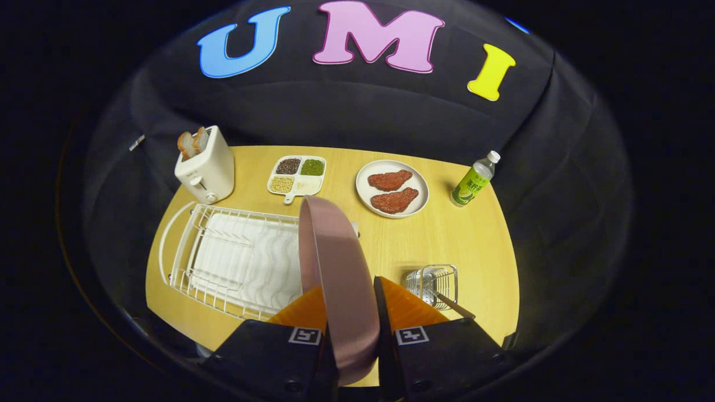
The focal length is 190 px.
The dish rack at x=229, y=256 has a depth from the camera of 340mm.
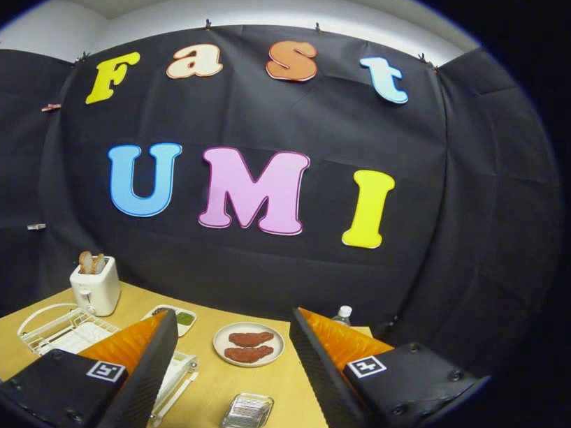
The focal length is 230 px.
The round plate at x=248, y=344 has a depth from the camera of 517mm.
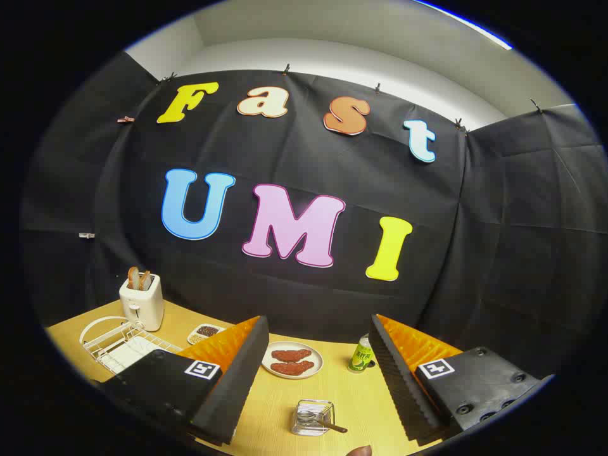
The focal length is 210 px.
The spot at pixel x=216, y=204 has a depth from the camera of 744mm.
